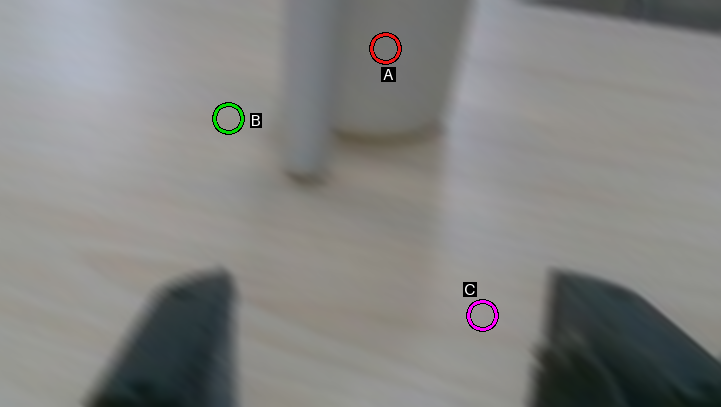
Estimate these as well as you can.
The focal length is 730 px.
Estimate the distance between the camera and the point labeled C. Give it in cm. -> approximately 20.5 centimetres
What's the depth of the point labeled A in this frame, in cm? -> approximately 26.5 centimetres
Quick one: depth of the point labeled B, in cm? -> approximately 29.4 centimetres
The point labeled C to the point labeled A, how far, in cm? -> approximately 10.8 centimetres
